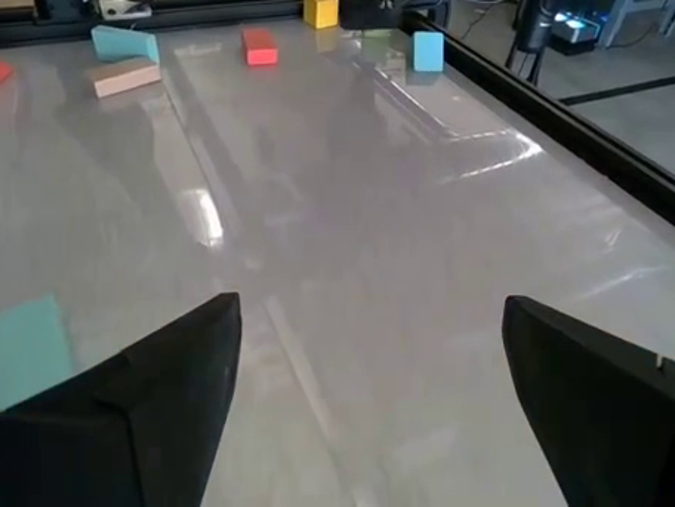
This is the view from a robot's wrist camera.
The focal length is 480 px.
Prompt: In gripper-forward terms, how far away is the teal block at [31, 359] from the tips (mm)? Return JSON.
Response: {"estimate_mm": 85}

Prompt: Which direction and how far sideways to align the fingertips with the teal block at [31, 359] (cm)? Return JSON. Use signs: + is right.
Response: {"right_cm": -14.2}

